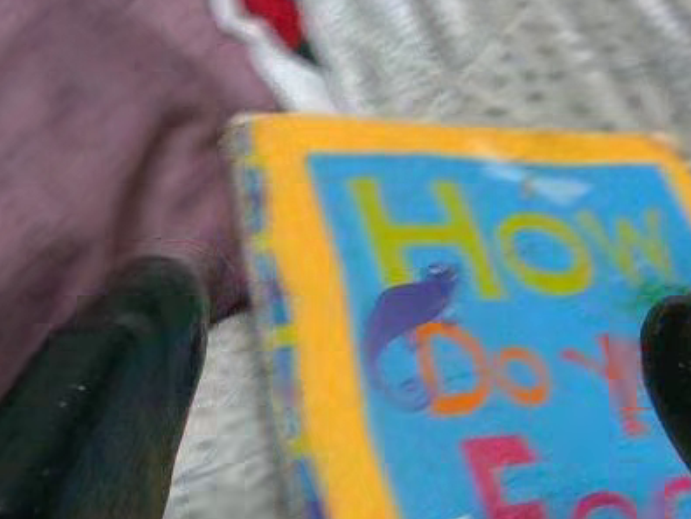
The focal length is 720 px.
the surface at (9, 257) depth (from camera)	0.140 m
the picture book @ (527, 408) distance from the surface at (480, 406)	0.013 m
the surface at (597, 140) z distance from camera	0.262 m
